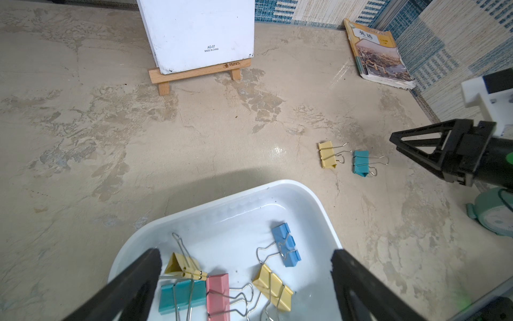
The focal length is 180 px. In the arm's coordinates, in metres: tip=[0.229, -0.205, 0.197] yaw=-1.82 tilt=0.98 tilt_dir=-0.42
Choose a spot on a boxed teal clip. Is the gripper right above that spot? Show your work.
Boxed teal clip: at (180, 296)
Spot straight below the gripper: (217, 257)
Offset right in the image ≈ -0.039 m
Offset up in the image ≈ -0.037 m
Image right, in the arm's axes = (cos(yaw), sin(yaw)) = (cos(-1.82), sin(-1.82)) = (-0.247, -0.969)
Image up, in the arm's axes = (-sin(yaw), cos(yaw)) = (0.969, -0.247)
Move = offset right * image right + offset up * image up = -0.039 * (-0.247, -0.969) + (-0.037) * (0.969, -0.247) = (-0.026, 0.047) m
Goal = tip + move = (0.229, -0.205) + (-0.026, 0.047) = (0.203, -0.158) m
Distance to move = sqrt((-0.026)^2 + 0.047^2) = 0.054 m
Lined up (within 0.02 m)? 0.054 >= 0.02, so no
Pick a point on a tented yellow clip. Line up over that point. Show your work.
Tented yellow clip: at (183, 265)
Spot straight below the gripper: (217, 257)
Offset right in the image ≈ -0.040 m
Offset up in the image ≈ -0.007 m
Image right, in the arm's axes = (cos(yaw), sin(yaw)) = (cos(-1.82), sin(-1.82)) = (-0.247, -0.969)
Image up, in the arm's axes = (-sin(yaw), cos(yaw)) = (0.969, -0.247)
Move = offset right * image right + offset up * image up = -0.040 * (-0.247, -0.969) + (-0.007) * (0.969, -0.247) = (0.003, 0.040) m
Goal = tip + move = (0.229, -0.205) + (0.003, 0.040) = (0.232, -0.165) m
Distance to move = sqrt(0.003^2 + 0.040^2) = 0.040 m
Lined up before moving (within 0.02 m)? 0.040 >= 0.02, so no
